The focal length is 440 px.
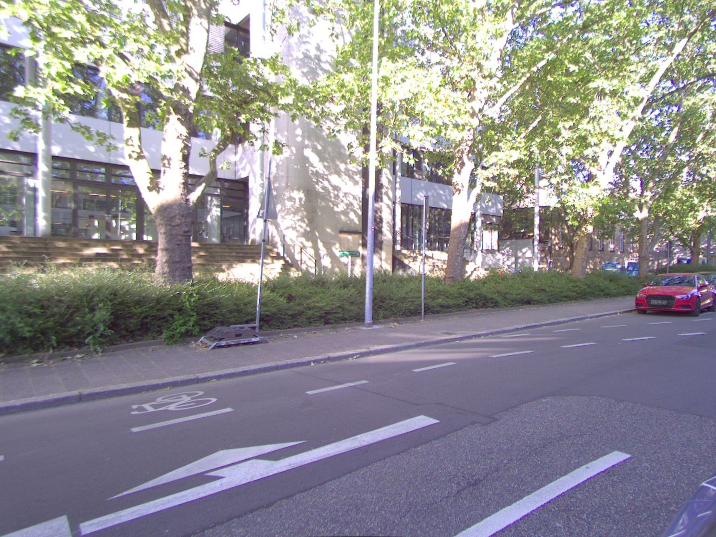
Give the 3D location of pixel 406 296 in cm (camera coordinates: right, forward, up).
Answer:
(132, 1207, -74)

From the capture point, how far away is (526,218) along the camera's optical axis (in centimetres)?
4368

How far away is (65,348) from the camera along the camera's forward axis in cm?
692

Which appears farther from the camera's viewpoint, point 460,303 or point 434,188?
point 434,188

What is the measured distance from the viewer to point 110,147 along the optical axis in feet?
35.7

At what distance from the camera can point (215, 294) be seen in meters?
8.45

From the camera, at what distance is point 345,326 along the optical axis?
33.4ft

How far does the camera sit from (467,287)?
543 inches

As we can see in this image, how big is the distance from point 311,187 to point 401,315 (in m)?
9.43

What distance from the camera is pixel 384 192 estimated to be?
72.2 feet

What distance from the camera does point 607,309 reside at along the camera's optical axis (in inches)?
603

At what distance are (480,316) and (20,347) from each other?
10.4 metres

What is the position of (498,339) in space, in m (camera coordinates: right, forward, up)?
(3.03, 9.60, -1.47)

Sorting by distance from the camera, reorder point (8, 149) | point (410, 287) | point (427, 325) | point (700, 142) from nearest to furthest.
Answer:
point (427, 325), point (410, 287), point (8, 149), point (700, 142)

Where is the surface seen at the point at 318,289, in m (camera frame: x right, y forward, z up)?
(-0.98, 11.13, -0.51)

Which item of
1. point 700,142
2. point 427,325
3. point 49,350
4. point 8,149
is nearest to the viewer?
point 49,350

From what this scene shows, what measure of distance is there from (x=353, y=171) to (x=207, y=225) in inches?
317

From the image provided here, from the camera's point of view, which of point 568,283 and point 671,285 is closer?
point 671,285

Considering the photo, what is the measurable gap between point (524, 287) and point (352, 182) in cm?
905

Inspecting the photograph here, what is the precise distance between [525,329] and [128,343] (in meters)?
8.87

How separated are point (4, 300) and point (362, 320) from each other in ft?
22.2

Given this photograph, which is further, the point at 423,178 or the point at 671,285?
the point at 423,178

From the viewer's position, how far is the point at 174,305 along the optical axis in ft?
25.8
